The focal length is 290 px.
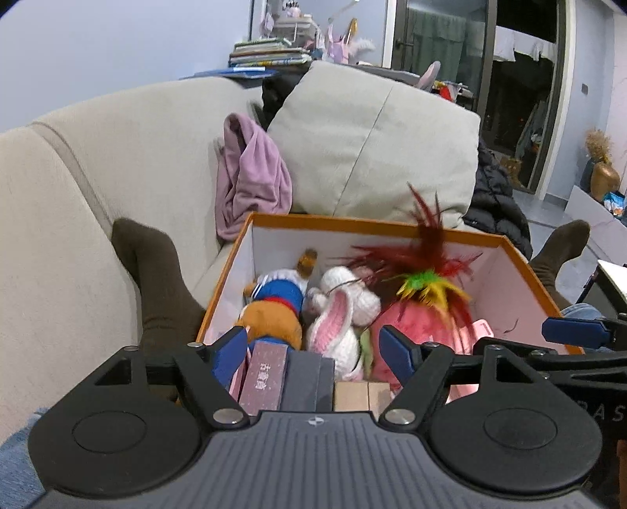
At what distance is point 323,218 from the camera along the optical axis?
0.290 meters

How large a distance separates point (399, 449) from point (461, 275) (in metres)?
0.320

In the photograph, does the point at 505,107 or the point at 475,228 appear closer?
the point at 475,228

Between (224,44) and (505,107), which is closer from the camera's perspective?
(224,44)

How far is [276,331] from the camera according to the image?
0.242 m

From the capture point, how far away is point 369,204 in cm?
47.0

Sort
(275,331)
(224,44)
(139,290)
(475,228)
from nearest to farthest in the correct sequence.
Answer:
(275,331) < (139,290) < (475,228) < (224,44)

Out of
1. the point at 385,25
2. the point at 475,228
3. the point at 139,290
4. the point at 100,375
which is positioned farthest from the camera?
the point at 385,25

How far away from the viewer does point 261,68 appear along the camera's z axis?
806 millimetres

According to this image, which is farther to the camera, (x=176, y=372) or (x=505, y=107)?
(x=505, y=107)

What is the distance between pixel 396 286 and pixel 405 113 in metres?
0.414

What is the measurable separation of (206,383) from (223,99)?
635 mm

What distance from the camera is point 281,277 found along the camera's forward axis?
0.299 meters

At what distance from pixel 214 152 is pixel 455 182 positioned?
0.436 meters

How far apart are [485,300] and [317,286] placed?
214mm

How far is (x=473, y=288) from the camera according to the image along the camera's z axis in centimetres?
33.8

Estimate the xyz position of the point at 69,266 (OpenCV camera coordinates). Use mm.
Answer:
(-235, 0, 205)

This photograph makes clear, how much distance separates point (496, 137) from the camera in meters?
2.452

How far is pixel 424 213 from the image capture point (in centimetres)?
29.1

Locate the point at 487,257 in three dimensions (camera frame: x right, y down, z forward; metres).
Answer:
(0.202, -0.011, 0.307)

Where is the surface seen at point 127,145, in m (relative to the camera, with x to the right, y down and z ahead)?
(-0.245, -0.157, 0.298)

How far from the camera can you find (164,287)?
0.899 feet

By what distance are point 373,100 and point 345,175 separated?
0.198m
